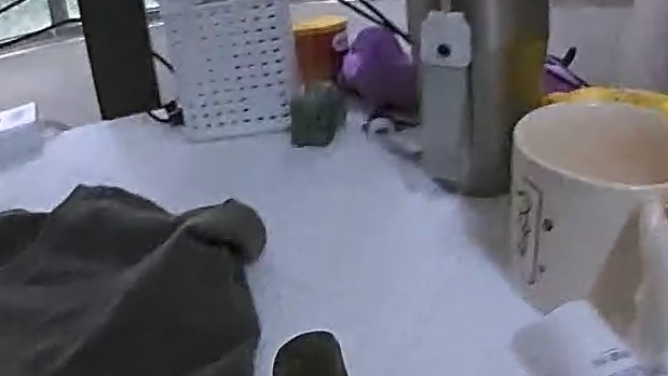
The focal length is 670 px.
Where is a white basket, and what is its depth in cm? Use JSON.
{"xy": [232, 51], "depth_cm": 50.1}
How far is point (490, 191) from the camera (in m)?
0.417
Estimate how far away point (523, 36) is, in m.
0.354
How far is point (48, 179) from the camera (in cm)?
52.8
